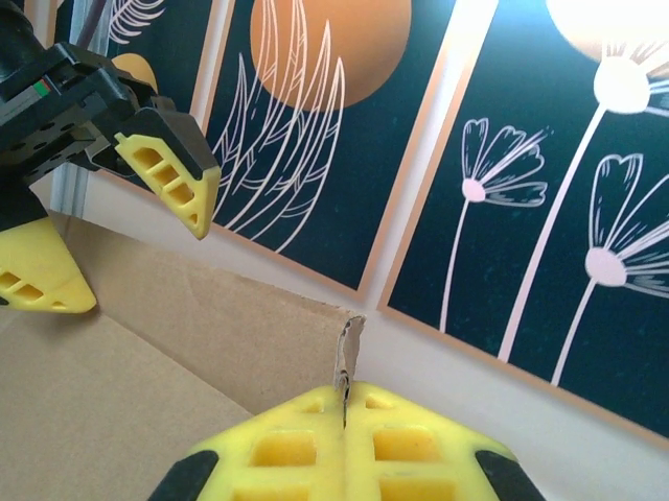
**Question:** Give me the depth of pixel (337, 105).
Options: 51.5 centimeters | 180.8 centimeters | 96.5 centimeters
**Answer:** 51.5 centimeters

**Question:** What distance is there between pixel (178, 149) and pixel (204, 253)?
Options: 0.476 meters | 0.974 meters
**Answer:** 0.476 meters

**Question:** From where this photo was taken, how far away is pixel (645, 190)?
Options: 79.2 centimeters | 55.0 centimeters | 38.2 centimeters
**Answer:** 38.2 centimeters

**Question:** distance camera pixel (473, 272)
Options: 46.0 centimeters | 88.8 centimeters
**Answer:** 46.0 centimeters

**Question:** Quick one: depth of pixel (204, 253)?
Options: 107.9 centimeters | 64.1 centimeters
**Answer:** 64.1 centimeters

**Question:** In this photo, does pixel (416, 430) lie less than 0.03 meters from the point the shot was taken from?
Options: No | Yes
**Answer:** No

